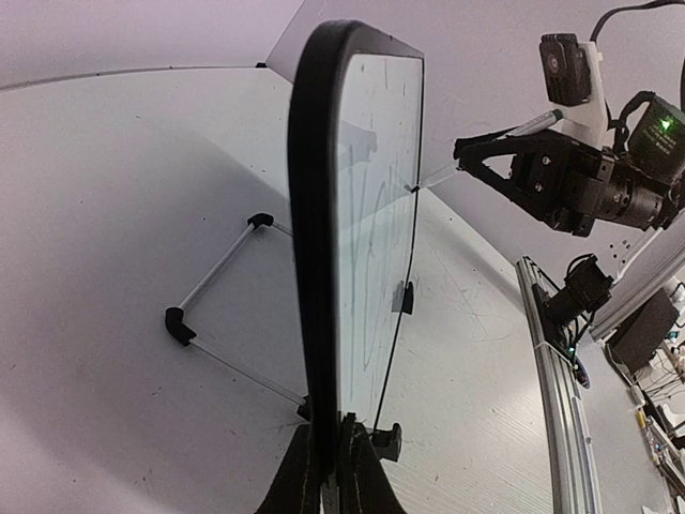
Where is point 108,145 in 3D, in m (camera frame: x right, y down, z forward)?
(-0.208, -0.097, 0.284)

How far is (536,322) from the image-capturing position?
1.858 ft

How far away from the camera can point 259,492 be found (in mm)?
166

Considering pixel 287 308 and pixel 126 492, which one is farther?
pixel 287 308

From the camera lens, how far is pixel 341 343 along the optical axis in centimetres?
6.9

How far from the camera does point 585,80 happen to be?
201 mm

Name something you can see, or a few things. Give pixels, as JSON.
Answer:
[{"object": "thin wire prop", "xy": [215, 267]}]

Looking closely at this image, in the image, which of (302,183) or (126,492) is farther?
(126,492)

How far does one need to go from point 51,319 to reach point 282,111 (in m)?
0.512

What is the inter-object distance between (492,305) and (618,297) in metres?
0.529

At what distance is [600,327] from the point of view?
0.771 meters

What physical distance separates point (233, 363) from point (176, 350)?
0.038 metres

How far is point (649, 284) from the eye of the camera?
0.680 m

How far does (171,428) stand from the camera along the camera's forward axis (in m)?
0.165

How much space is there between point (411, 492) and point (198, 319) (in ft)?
0.627

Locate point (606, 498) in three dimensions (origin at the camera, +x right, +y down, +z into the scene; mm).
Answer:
(387, 351, 329)

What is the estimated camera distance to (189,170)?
0.329 m

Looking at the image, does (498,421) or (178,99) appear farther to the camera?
(178,99)
